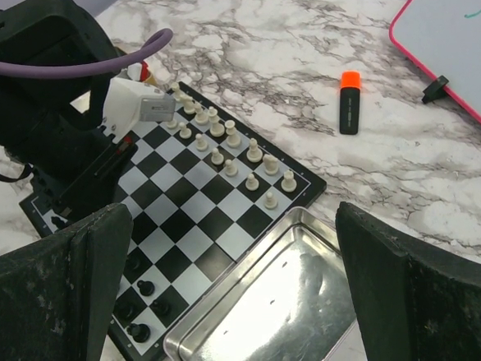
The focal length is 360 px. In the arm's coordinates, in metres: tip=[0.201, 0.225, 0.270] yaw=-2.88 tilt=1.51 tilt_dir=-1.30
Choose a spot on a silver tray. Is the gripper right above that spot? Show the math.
Silver tray: at (274, 313)
Spot straight below the gripper: (271, 335)
Error right in the picture ≈ 0.004 m
Error up in the picture ≈ 0.021 m
Picture right, in the arm's axes = (cos(yaw), sin(yaw)) = (cos(-2.88), sin(-2.88)) = (-0.966, -0.259)
Picture up, in the arm's axes = (-sin(yaw), cos(yaw)) = (0.259, -0.966)
Move = error right × picture right + error up × picture up = 0.004 × (-0.966, -0.259) + 0.021 × (0.259, -0.966) = (0.002, -0.021) m
Target = tip + move = (0.201, 0.225) + (0.002, -0.021) = (0.203, 0.204) m
Distance to move = √(0.002² + (-0.021)²) = 0.021 m
Lined up (within 0.02 m)? 0.021 ≥ 0.02, so no
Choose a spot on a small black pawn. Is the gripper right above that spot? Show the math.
Small black pawn: at (136, 330)
Spot straight below the gripper: (271, 335)
Error right in the picture ≈ -0.127 m
Error up in the picture ≈ 0.002 m
Picture right, in the arm's axes = (cos(yaw), sin(yaw)) = (cos(-2.88), sin(-2.88)) = (-0.966, -0.259)
Picture up, in the arm's axes = (-sin(yaw), cos(yaw)) = (0.259, -0.966)
Move = error right × picture right + error up × picture up = -0.127 × (-0.966, -0.259) + 0.002 × (0.259, -0.966) = (0.123, 0.031) m
Target = tip + move = (0.201, 0.225) + (0.123, 0.031) = (0.324, 0.256) m
Distance to move = √(0.123² + 0.031²) = 0.127 m
Lined up (within 0.02 m)? 0.127 ≥ 0.02, so no
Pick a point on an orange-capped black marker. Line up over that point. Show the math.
Orange-capped black marker: at (350, 93)
Spot straight below the gripper: (271, 335)
Error right in the picture ≈ 0.126 m
Error up in the picture ≈ 0.300 m
Picture right, in the arm's axes = (cos(yaw), sin(yaw)) = (cos(-2.88), sin(-2.88)) = (-0.966, -0.259)
Picture up, in the arm's axes = (-sin(yaw), cos(yaw)) = (0.259, -0.966)
Move = error right × picture right + error up × picture up = 0.126 × (-0.966, -0.259) + 0.300 × (0.259, -0.966) = (-0.044, -0.322) m
Target = tip + move = (0.201, 0.225) + (-0.044, -0.322) = (0.157, -0.097) m
Distance to move = √((-0.044)² + (-0.322)²) = 0.325 m
Lined up already (within 0.02 m)? 0.325 ≥ 0.02, so no
